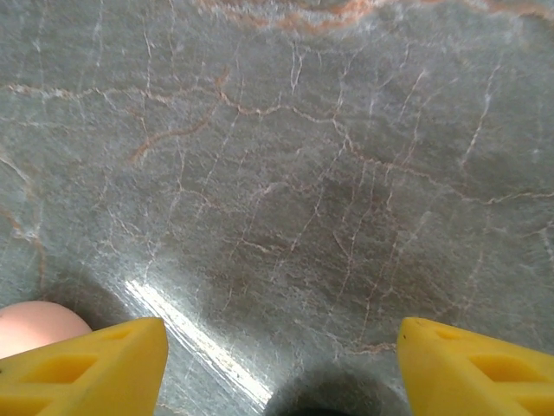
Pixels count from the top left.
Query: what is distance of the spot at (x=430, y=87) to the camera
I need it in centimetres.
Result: Approximately 10 cm.
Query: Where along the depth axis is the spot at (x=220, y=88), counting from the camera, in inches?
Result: Its depth is about 4 in.
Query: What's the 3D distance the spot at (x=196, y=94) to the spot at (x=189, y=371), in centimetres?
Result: Estimated: 10 cm.
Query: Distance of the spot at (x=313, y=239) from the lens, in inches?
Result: The depth is 4 in.
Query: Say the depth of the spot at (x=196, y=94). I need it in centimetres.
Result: The depth is 11 cm.
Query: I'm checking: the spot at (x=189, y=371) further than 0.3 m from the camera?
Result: nope
